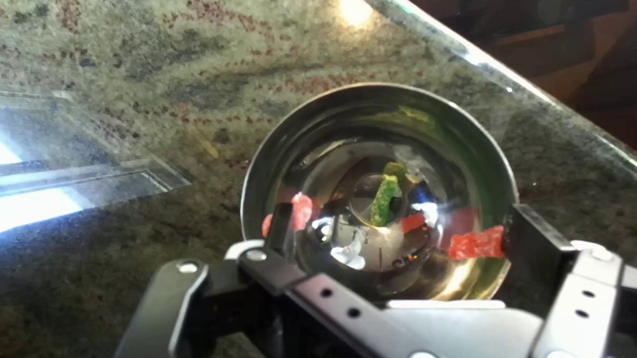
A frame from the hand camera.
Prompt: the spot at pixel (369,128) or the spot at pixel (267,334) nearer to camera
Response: the spot at pixel (267,334)

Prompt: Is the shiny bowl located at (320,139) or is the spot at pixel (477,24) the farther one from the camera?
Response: the spot at pixel (477,24)

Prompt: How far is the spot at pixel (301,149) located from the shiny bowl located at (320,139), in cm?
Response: 1.1 cm

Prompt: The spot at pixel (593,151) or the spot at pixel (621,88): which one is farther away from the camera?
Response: the spot at pixel (621,88)

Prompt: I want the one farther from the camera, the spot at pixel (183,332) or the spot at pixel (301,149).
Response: the spot at pixel (301,149)

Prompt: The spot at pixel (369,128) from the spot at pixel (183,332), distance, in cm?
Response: 13.2 cm

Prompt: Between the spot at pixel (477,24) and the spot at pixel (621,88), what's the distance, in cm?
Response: 37.4 cm

